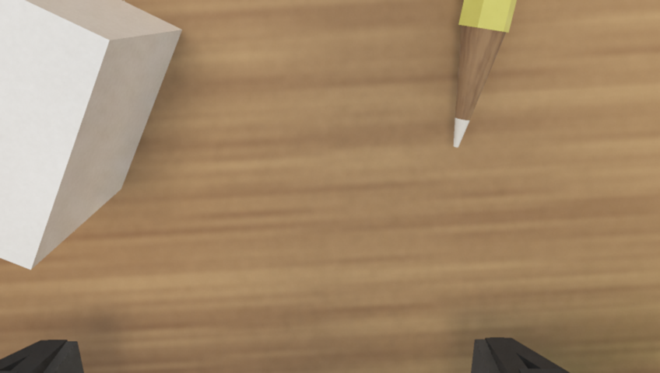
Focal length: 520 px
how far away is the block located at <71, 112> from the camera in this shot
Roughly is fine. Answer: approximately 7 centimetres
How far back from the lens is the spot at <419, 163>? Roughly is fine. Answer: approximately 10 centimetres
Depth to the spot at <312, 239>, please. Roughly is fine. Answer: approximately 11 centimetres
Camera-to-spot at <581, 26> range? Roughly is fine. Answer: approximately 10 centimetres
